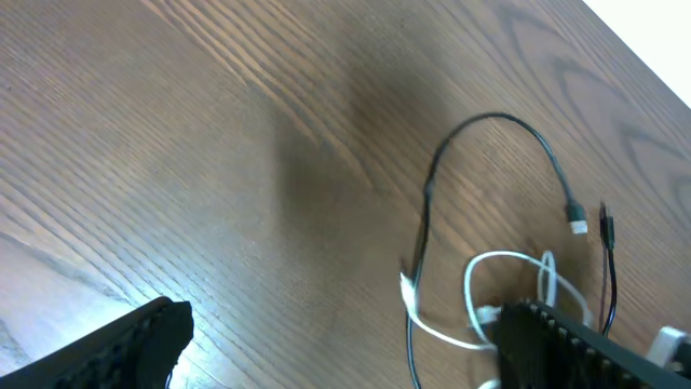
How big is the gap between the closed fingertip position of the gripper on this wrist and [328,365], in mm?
213

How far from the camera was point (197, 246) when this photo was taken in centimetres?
26.6

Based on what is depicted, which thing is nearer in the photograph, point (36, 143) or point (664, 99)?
point (36, 143)

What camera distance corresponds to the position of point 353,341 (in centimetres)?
28.9

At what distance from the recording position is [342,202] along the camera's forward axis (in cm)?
30.1

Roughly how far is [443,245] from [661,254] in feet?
0.911

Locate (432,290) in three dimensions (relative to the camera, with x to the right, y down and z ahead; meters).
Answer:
(0.075, 0.085, 0.313)

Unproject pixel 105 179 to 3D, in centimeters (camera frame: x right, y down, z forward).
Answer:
(-17.9, -1.1, 25.6)

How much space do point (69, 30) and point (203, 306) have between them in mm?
231

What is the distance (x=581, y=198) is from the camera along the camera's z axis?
37.2 cm

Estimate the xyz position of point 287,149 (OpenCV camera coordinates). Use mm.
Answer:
(-51, -38, 294)

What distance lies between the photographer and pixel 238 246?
27.4cm

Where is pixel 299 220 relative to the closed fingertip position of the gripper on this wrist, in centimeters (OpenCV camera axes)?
(-3.9, -1.2, 19.4)

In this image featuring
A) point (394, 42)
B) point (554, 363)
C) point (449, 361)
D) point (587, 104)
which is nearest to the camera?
point (554, 363)

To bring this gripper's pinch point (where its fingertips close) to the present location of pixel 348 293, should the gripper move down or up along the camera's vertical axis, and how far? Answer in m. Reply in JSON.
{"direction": "down", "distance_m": 0.048}

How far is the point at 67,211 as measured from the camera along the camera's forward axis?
24.7 centimetres

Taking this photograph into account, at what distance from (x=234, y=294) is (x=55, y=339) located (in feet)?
0.389

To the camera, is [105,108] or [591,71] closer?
[105,108]

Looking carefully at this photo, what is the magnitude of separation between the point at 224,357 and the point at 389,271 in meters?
0.146

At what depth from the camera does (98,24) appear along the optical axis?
267 millimetres

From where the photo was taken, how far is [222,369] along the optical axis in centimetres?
26.1

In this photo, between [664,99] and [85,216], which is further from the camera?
[664,99]

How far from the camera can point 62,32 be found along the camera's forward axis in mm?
260

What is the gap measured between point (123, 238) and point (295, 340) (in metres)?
0.150

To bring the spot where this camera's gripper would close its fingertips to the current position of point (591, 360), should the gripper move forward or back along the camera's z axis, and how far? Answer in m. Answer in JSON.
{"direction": "back", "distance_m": 0.028}

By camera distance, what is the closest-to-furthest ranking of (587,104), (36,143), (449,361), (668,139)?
(36,143), (449,361), (587,104), (668,139)

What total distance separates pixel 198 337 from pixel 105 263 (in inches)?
3.36
